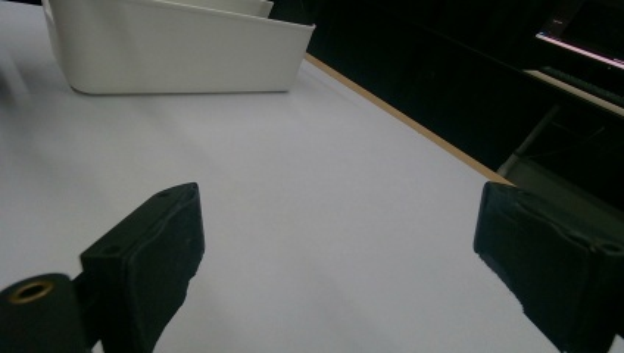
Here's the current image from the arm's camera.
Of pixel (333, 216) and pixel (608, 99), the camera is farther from pixel (608, 99).
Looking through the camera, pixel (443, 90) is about 172.1 cm away.
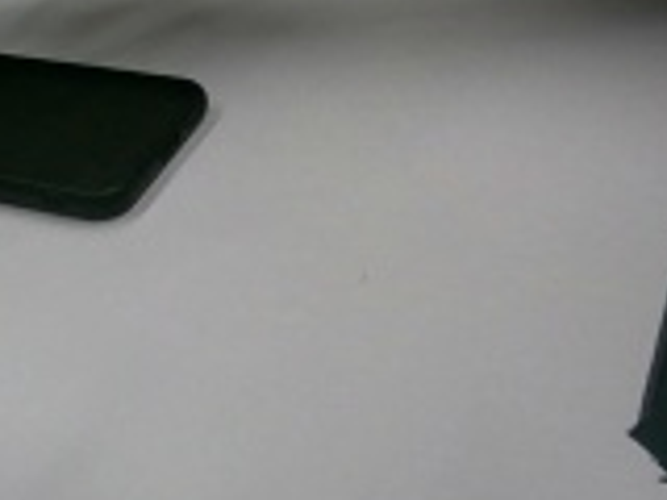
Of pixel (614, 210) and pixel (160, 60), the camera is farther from pixel (160, 60).
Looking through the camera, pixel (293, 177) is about 30.3 cm away.
